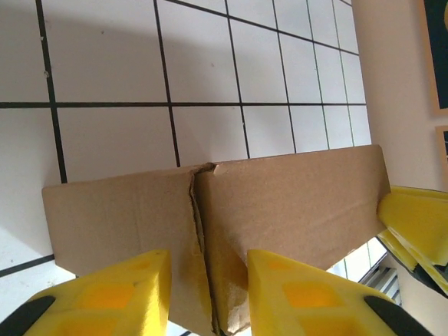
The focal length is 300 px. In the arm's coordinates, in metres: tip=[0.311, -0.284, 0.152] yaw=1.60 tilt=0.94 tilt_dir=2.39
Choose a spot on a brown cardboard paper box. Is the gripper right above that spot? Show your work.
Brown cardboard paper box: pixel (304, 207)
Going straight down, the gripper lands at: (205, 264)
Gap right in the image ≈ 0.052 m
Gap up in the image ≈ 0.017 m
Image right, in the arm's axes = (cos(yaw), sin(yaw)) = (cos(1.60), sin(1.60)) = (-0.029, 1.000)
Image up, in the arm's axes = (-sin(yaw), cos(yaw)) = (-1.000, -0.029)
Move = gap right × image right + gap up × image up = 0.052 × (-0.029, 1.000) + 0.017 × (-1.000, -0.029) = (-0.019, 0.052) m
New position = tip + move = (0.311, -0.284) + (-0.019, 0.052) = (0.292, -0.232) m
Distance to move = √((-0.019)² + 0.052²) = 0.055 m
Lined up (within 0.02 m)? 0.055 ≥ 0.02, so no
